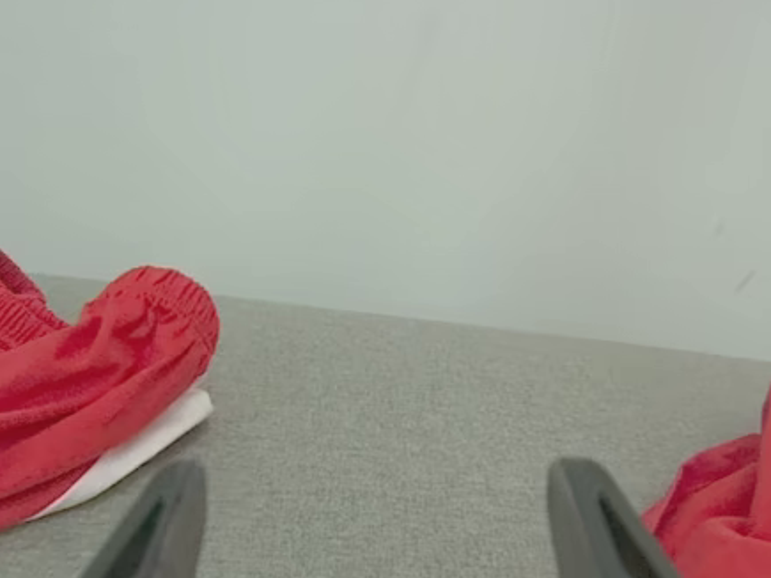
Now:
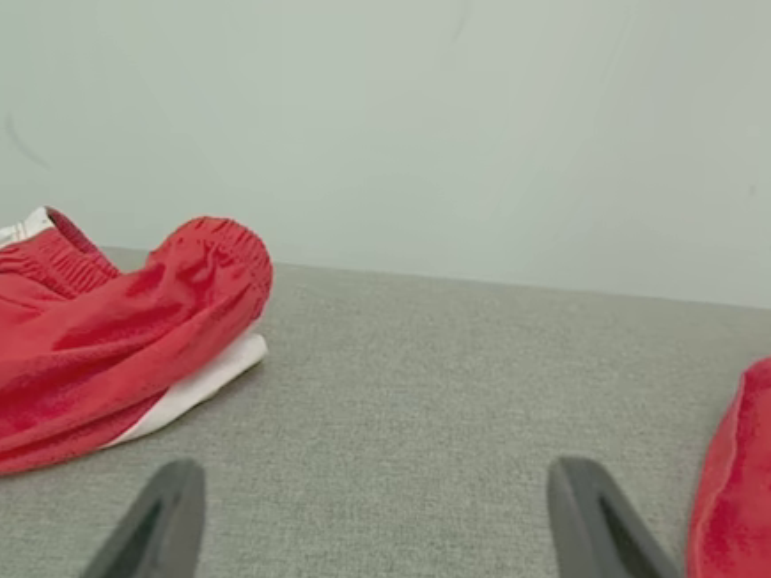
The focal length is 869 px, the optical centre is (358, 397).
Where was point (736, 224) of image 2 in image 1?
[699, 266]
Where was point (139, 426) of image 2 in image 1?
[67, 497]
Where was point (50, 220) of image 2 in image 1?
out of view
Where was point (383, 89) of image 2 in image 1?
[344, 118]
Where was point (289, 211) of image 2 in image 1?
[244, 240]
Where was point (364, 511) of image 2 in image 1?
out of view
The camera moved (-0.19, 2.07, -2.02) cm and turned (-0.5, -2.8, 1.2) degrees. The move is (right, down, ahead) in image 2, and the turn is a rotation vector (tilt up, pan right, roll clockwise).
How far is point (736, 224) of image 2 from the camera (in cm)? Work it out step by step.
Same point in image 1: (699, 266)
Lens distortion: small
Without the rotation = (699, 266) rotated by (0.5, 2.8, -1.2) degrees = (747, 248)
Disparity in y = 248 - 224 = 24 px
Pixels from centre = 248 - 397 = -149 px
Depth = (focal length * move down - pixels from centre * move ahead) / disparity = (869 * 2.07 - (-149) * (-2.02)) / 24 = (1798.83 - 300.98) / 24 = 1497.85 / 24 = 62.4 cm
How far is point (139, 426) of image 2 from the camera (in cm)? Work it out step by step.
Same point in image 1: (67, 497)
Lens distortion: small
Without the rotation = (67, 497) rotated by (0.5, 2.8, -1.2) degrees = (116, 493)
Disparity in y = 493 - 426 = 67 px
Pixels from centre = 493 - 397 = 96 px
Depth = (focal length * move down - pixels from centre * move ahead) / disparity = (869 * 2.07 - 96 * (-2.02)) / 67 = (1798.83 - (-193.92)) / 67 = 1992.75 / 67 = 29.7 cm
